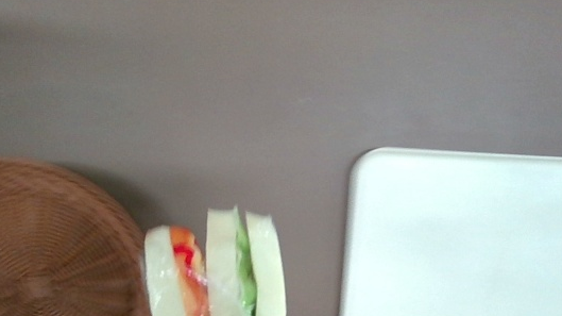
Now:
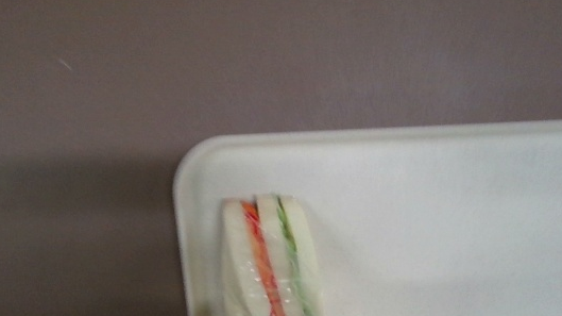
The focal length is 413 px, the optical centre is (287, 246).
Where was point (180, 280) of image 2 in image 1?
[344, 227]
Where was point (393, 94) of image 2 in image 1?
[478, 135]
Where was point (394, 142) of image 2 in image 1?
[475, 161]
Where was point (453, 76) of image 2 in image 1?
[511, 129]
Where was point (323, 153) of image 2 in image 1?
[435, 164]
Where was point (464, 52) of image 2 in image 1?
[519, 117]
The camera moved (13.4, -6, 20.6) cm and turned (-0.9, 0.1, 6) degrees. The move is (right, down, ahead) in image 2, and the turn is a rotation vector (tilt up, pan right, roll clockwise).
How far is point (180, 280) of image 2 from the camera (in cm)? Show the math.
In image 1: (344, 227)
Lens distortion: small
With the camera's turn undone = (344, 227) rotated by (0.9, -0.1, -6) degrees = (341, 215)
Parallax in x = 341 - 180 = 161 px
Pixels from centre = 341 - 287 = 54 px
Depth = (focal length * move right - pixels from centre * move ahead) / parallax = (413 * 13.4 - 54 * 20.6) / 161 = (5534.2 - 1112.4) / 161 = 4421.8 / 161 = 27.5 cm
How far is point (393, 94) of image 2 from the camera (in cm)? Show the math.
In image 1: (478, 135)
Lens distortion: small
With the camera's turn undone = (478, 135) rotated by (0.9, -0.1, -6) degrees = (465, 109)
Parallax in x = 465 - 393 = 72 px
Pixels from centre = 465 - 287 = 178 px
Depth = (focal length * move right - pixels from centre * move ahead) / parallax = (413 * 13.4 - 178 * 20.6) / 72 = (5534.2 - 3666.8) / 72 = 1867.4 / 72 = 25.9 cm
